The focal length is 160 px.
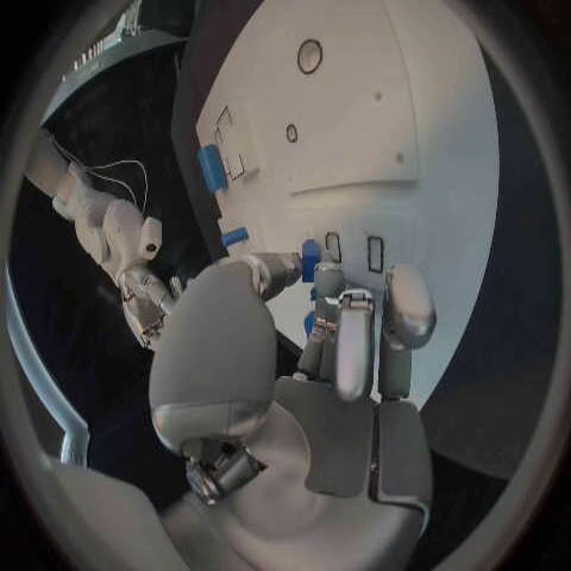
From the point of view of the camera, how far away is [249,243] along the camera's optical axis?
0.854 ft

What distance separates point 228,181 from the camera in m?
0.232

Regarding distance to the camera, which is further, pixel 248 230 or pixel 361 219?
pixel 248 230

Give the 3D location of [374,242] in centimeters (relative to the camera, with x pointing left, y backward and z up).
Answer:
(-6.3, -10.8, 2.6)

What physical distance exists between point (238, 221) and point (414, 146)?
0.254 metres

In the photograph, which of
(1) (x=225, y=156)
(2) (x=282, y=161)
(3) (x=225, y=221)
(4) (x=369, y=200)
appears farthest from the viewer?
(3) (x=225, y=221)

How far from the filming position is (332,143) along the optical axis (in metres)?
0.096

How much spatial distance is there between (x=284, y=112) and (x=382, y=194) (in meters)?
0.097

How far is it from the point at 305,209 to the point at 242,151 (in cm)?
9.5

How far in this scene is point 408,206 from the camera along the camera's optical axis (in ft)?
0.267

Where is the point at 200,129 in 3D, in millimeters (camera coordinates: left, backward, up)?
(168, -228, 241)

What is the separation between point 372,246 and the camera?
0.111 m

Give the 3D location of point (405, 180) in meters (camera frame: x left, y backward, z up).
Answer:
(-0.071, -0.076, 0.052)

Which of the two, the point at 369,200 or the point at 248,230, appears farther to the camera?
the point at 248,230

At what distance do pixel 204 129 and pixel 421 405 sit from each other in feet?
1.554

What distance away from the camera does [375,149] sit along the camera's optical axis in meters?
0.079

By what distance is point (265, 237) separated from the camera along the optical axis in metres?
0.216

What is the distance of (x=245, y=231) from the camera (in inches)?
9.32

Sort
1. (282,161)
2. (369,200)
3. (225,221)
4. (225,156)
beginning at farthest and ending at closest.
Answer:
(225,221)
(225,156)
(282,161)
(369,200)

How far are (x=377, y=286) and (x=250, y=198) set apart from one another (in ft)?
0.579

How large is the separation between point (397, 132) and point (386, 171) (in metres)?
0.022

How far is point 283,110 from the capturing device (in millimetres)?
107

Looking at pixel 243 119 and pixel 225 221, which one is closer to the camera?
pixel 243 119
